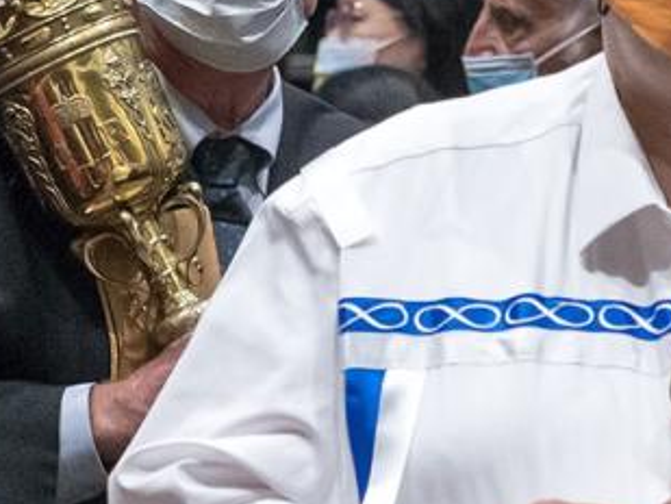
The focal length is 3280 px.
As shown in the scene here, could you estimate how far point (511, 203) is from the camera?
3.24 metres

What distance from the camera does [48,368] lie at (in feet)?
14.6

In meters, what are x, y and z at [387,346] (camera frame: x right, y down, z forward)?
(0.05, 0.09, 3.15)

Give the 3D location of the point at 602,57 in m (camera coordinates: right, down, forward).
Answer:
(0.28, -0.20, 3.40)

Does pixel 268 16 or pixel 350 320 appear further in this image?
pixel 268 16

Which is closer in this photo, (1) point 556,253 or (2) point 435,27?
(1) point 556,253

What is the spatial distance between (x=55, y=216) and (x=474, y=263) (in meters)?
1.37

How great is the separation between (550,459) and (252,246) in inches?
16.5

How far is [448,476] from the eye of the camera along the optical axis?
307 cm

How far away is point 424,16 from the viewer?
764 centimetres

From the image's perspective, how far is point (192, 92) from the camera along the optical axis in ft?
15.5

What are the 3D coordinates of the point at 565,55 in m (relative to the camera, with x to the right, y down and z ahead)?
(0.44, -0.37, 6.22)

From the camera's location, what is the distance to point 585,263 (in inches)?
125

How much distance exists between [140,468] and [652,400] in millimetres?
505

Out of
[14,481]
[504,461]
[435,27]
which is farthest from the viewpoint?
[435,27]

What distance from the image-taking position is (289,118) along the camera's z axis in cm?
480

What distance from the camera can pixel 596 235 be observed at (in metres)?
3.17

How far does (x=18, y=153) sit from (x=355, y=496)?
1360 mm

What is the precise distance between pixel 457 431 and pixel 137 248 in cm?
134

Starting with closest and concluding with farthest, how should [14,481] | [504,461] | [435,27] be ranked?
1. [504,461]
2. [14,481]
3. [435,27]

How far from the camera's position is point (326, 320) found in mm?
3214

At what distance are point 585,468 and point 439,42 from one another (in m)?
4.63
